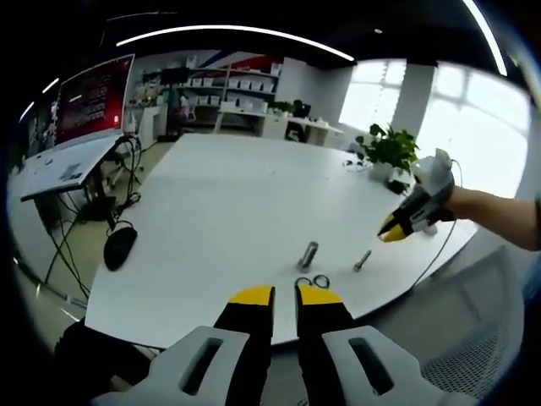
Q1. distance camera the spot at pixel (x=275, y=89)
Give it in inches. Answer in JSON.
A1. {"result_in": 185.8}

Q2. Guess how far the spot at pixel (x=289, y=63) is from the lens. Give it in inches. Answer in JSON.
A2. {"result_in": 170.2}

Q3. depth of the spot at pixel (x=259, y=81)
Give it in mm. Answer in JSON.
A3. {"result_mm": 4499}

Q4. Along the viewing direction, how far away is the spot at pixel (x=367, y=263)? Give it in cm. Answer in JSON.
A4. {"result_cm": 39.0}

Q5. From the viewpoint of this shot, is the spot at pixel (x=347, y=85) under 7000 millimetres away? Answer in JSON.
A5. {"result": true}

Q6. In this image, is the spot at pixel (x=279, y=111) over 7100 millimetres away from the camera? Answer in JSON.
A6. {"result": false}

